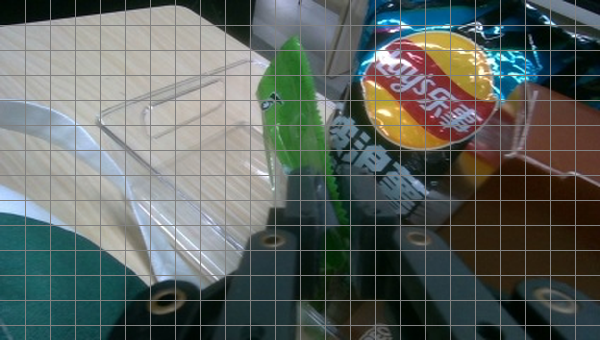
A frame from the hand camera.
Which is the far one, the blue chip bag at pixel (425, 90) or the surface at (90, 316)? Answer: the blue chip bag at pixel (425, 90)
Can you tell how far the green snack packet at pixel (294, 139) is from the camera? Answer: 0.123 m
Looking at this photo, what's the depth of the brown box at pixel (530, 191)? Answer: 0.062 m
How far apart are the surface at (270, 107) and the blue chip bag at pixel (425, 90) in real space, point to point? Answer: 0.074 m
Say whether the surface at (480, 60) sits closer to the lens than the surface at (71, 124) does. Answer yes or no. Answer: yes
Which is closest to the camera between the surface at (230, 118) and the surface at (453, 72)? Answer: the surface at (453, 72)
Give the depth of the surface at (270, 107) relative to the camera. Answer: 0.147 m
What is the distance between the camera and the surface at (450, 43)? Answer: 0.141 m
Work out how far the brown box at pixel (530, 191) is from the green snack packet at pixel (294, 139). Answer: 0.080 m
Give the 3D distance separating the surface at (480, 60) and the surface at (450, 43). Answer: 0.016 m
